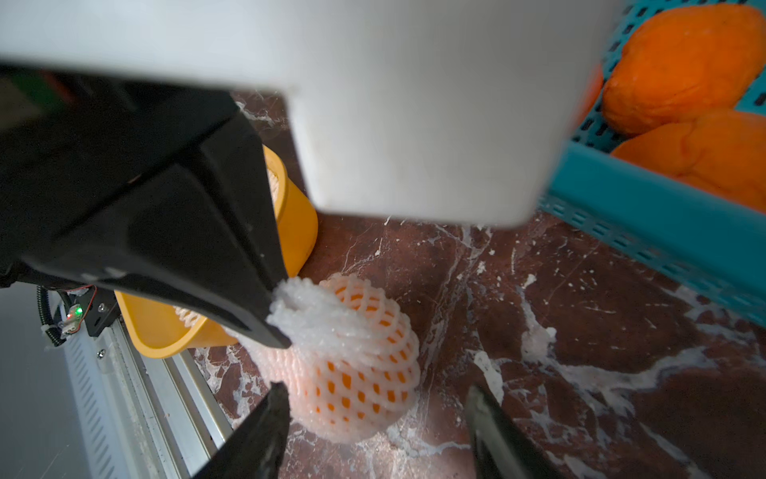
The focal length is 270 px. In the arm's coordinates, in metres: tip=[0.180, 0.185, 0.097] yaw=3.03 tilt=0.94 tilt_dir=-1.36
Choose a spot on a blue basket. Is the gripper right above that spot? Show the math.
Blue basket: at (692, 235)
Spot straight below the gripper: (398, 390)
Error right in the picture ≈ 0.090 m
Error up in the picture ≈ 0.036 m
Picture right, in the arm's axes = (cos(yaw), sin(yaw)) = (cos(3.03), sin(3.03)) = (-0.994, 0.111)
Picture up, in the arm's axes = (-sin(yaw), cos(yaw)) = (-0.111, -0.994)
Move = error right × picture right + error up × picture up = 0.090 × (-0.994, 0.111) + 0.036 × (-0.111, -0.994) = (-0.093, -0.026) m
Target = tip + move = (0.180, 0.185) + (-0.093, -0.026) = (0.087, 0.159) m
Length of the move = √((-0.093)² + (-0.026)²) = 0.097 m
Lined up (within 0.02 m)? 0.097 ≥ 0.02, so no
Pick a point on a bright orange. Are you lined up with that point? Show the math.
Bright orange: at (690, 65)
Spot straight below the gripper: (398, 390)
Error right in the picture ≈ 0.140 m
Error up in the picture ≈ 0.126 m
Picture right, in the arm's axes = (cos(yaw), sin(yaw)) = (cos(3.03), sin(3.03)) = (-0.994, 0.111)
Picture up, in the arm's axes = (-sin(yaw), cos(yaw)) = (-0.111, -0.994)
Move = error right × picture right + error up × picture up = 0.140 × (-0.994, 0.111) + 0.126 × (-0.111, -0.994) = (-0.153, -0.110) m
Target = tip + move = (0.180, 0.185) + (-0.153, -0.110) = (0.027, 0.075) m
Length of the move = √((-0.153)² + (-0.110)²) = 0.188 m
Lined up (within 0.02 m)? 0.188 ≥ 0.02, so no
